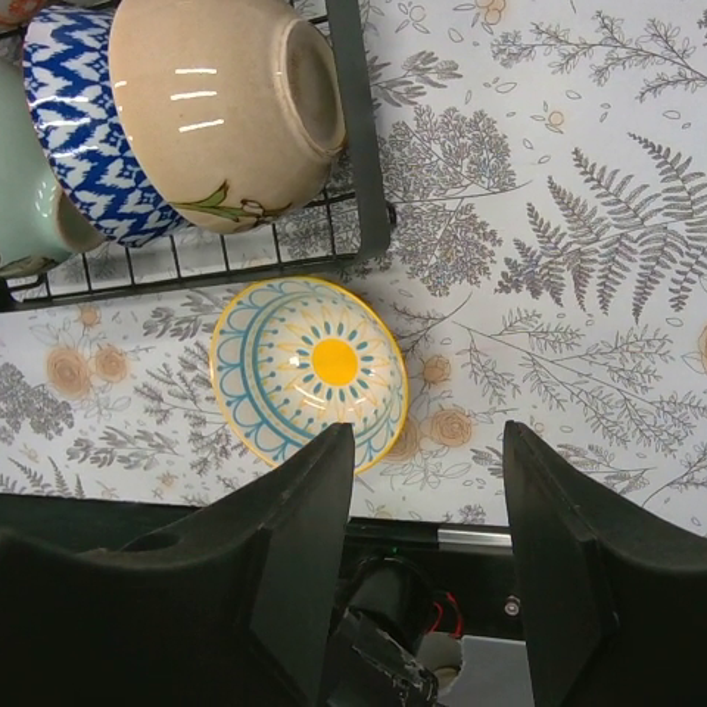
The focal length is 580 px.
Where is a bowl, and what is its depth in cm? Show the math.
Pixel: (227, 95)
Edges: (120, 116), (342, 116)
Size in the image = 342 − 120 = 222 px
Physical size ≈ 9.8 cm
Distance from the camera = focal length × physical size / size in the image = 580 × 9.8 / 222 = 25.6 cm
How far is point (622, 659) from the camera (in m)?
0.06
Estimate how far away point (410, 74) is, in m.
0.32
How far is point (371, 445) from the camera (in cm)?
33.9
